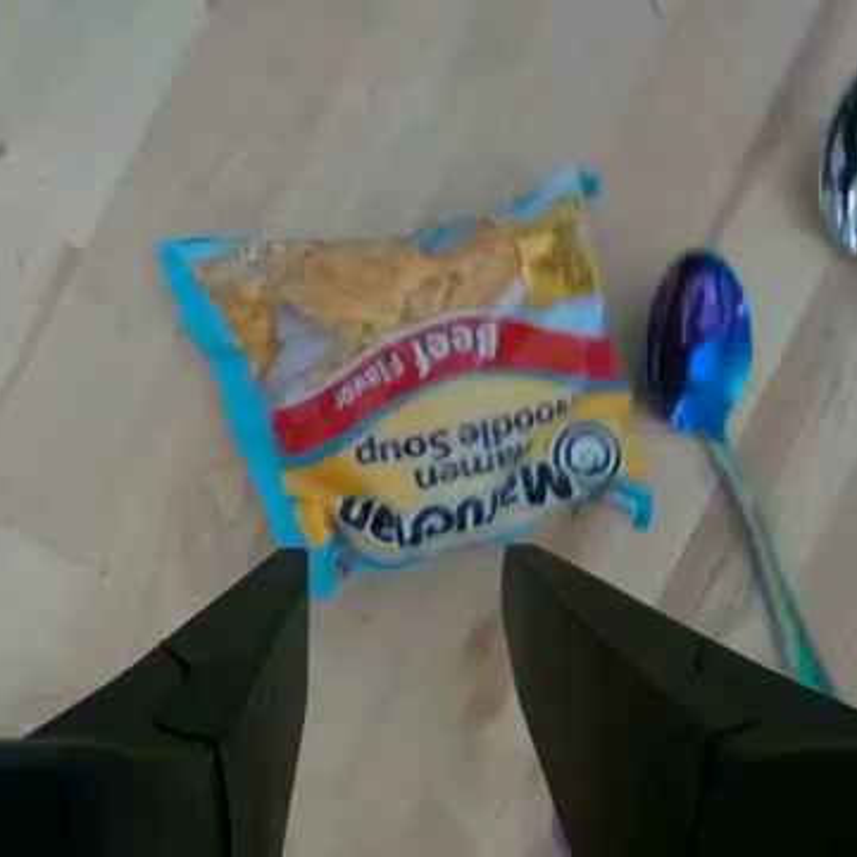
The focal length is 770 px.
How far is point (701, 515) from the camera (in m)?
0.279
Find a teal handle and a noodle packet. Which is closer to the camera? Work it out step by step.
Teal handle: pixel (791, 634), depth ≈ 28.5 cm
Noodle packet: pixel (410, 353), depth ≈ 21.3 cm
Compare the depths: 21.3 < 28.5
Closer to the camera: noodle packet
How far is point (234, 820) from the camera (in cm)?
6.2
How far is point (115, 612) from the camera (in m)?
0.255
